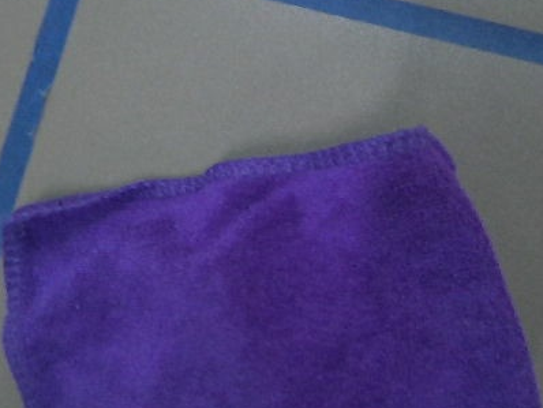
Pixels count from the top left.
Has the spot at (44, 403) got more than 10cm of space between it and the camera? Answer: yes
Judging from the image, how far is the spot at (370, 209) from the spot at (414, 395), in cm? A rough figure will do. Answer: 5cm
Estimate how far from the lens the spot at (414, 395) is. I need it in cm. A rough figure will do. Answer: 17cm
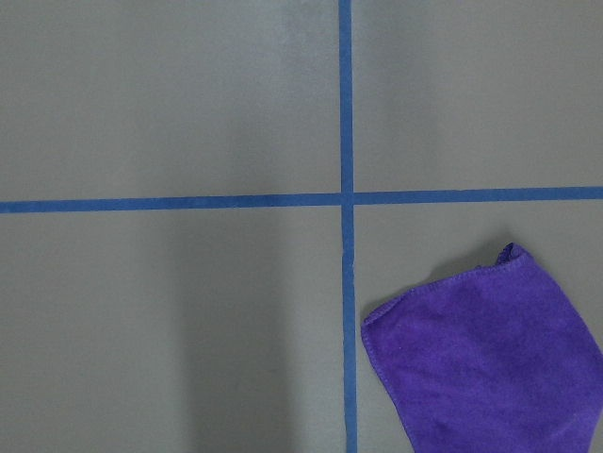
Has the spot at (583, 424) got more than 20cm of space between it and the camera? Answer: yes
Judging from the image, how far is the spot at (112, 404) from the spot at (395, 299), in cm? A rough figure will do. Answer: 25cm
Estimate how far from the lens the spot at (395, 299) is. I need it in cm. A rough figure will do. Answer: 35cm
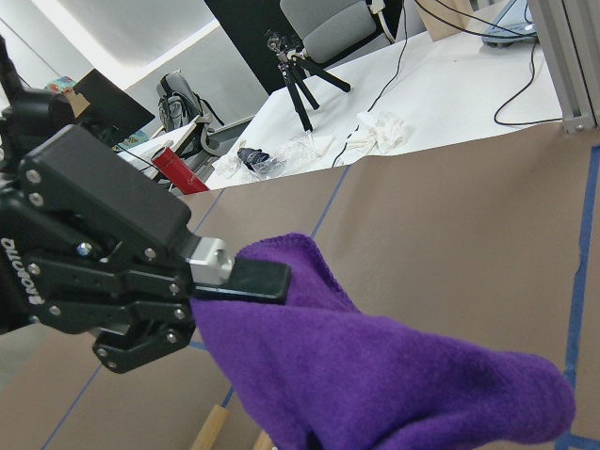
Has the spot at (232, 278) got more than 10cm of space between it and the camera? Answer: yes
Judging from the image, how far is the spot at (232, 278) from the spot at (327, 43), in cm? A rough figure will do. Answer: 248cm
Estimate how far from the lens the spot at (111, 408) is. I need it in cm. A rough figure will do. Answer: 75cm
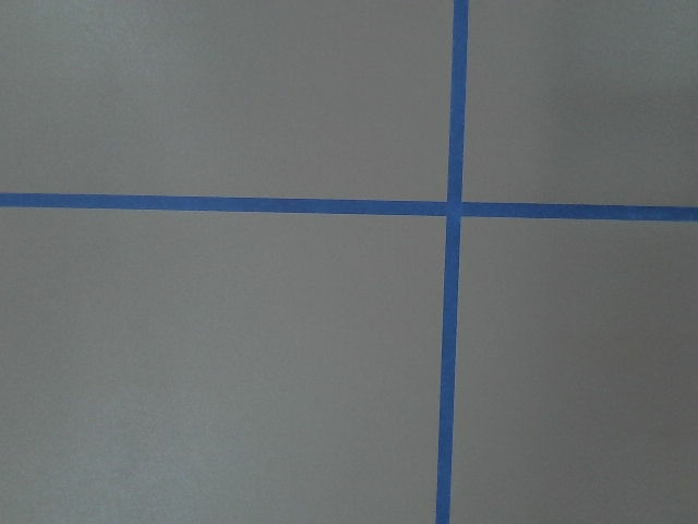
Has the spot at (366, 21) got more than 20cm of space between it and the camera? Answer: yes
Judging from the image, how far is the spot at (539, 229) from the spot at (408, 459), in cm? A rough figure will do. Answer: 19cm
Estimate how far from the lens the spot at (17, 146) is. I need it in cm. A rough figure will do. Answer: 36cm
